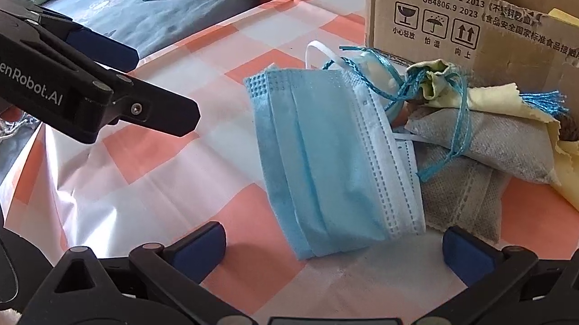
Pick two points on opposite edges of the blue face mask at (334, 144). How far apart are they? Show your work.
Real size ≈ 8.2 cm
Edges: (320, 69), (355, 250)
Size in the image = sqrt((355 - 320)^2 + (250 - 69)^2) = 184 px
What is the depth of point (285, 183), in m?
0.135
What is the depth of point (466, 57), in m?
0.230
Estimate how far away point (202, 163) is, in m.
0.187
